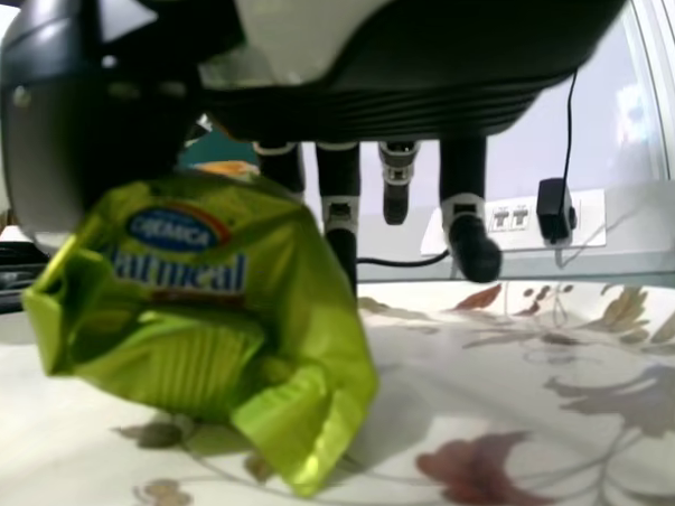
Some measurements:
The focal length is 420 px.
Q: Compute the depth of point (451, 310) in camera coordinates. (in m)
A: The camera is 0.212 metres from point (451, 310).
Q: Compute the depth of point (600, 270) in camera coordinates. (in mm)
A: Roughly 363 millimetres from the viewpoint.
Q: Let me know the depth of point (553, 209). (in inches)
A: It's roughly 14.5 inches from the lens.
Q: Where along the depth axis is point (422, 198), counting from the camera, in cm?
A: Roughly 56.3 centimetres.
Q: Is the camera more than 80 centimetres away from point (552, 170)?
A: No.
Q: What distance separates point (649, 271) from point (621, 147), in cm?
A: That's roughly 16.3 centimetres.
